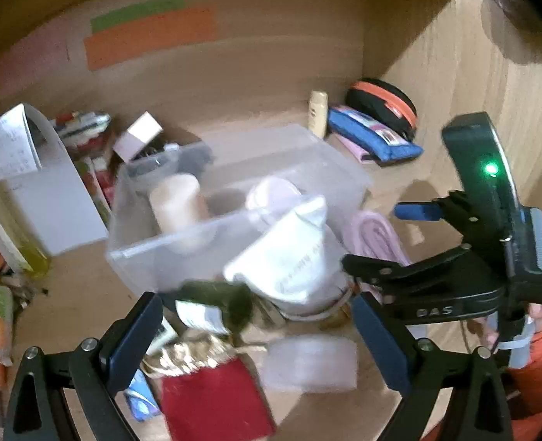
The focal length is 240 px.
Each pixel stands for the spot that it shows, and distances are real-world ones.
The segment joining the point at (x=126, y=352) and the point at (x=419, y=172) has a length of 0.483 metres.
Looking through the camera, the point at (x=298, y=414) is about 0.133 metres away.
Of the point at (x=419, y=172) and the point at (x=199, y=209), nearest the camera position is the point at (x=199, y=209).
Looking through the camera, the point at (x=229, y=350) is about 0.161 metres away.
